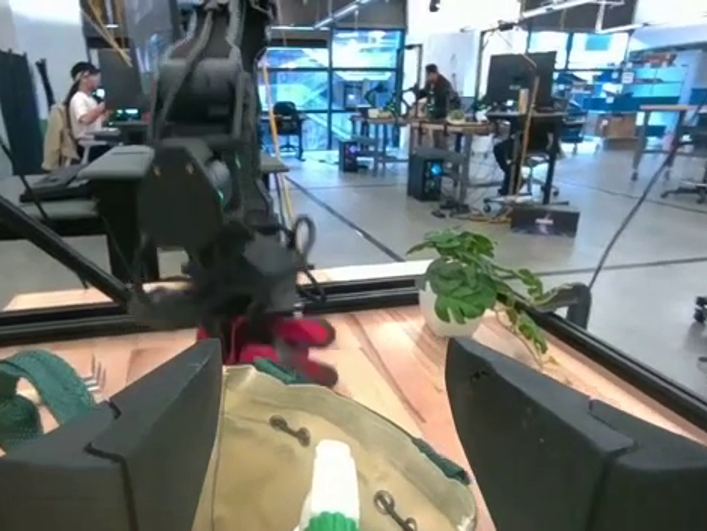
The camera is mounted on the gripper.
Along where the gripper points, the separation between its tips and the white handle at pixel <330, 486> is 0.7 in.
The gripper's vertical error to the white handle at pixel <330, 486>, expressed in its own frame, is 2.1 in down.
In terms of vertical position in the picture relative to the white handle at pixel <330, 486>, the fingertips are further up.
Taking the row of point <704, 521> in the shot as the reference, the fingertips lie above it.
